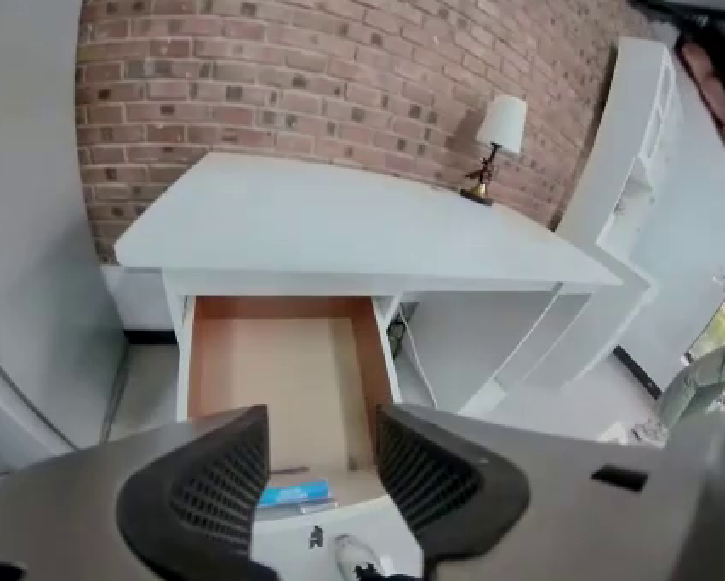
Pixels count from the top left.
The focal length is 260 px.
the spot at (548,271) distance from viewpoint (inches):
19
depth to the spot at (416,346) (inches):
46
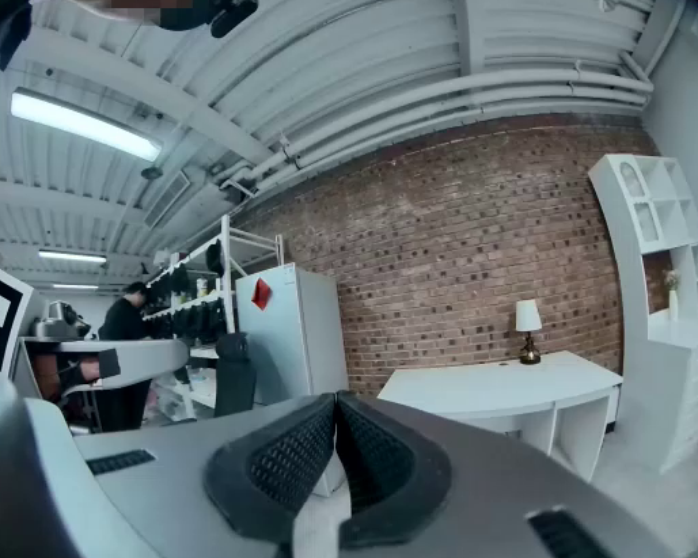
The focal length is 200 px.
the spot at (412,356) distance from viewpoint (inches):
55
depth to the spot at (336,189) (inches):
69
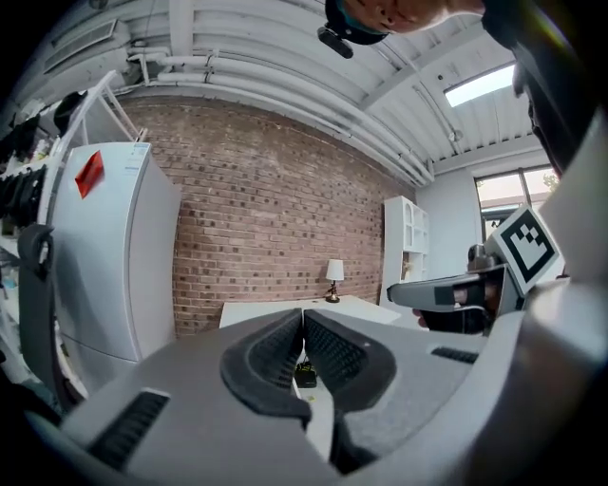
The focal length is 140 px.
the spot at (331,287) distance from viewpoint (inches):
55
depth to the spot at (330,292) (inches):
54
